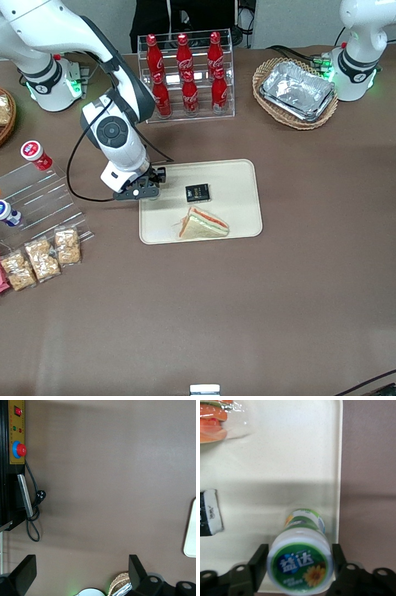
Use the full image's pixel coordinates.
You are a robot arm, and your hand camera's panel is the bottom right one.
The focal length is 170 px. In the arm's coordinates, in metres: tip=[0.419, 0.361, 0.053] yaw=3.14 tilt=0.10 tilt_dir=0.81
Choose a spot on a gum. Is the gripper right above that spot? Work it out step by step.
Gum: at (300, 562)
Where the gripper would land: (301, 549)
Gap right in the image ≈ 0.003 m
Gap up in the image ≈ 0.005 m (measured parallel to the ground, though from here the point appears below the landing spot)
Image right, in the arm's axes = (cos(yaw), sin(yaw)) = (cos(3.14), sin(3.14)) = (-1.000, 0.002)
Image up, in the arm's axes = (-sin(yaw), cos(yaw)) = (-0.002, -1.000)
Move = gap right × image right + gap up × image up = 0.003 × (-1.000, 0.002) + 0.005 × (-0.002, -1.000) = (-0.003, -0.005) m
Target = tip + move = (0.419, 0.361) + (-0.003, -0.005) = (0.416, 0.356) m
Distance to move = √((-0.003)² + (-0.005)²) = 0.006 m
Lined up (within 0.02 m)? 0.006 < 0.02, so yes
